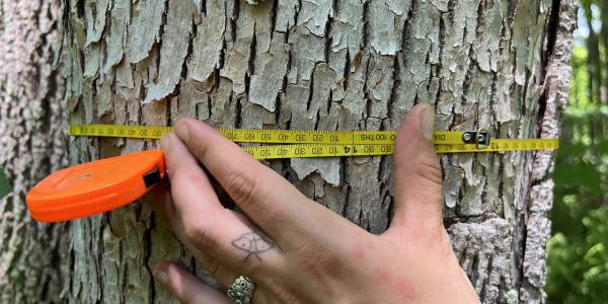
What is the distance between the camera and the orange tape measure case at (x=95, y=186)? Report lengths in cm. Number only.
44.3
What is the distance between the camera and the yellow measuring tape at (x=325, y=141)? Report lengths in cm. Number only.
46.3
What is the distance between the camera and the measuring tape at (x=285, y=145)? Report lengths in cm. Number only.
46.4
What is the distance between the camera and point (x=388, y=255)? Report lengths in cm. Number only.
44.2
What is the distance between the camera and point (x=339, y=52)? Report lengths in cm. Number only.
45.6
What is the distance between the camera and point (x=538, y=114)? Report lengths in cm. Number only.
52.8
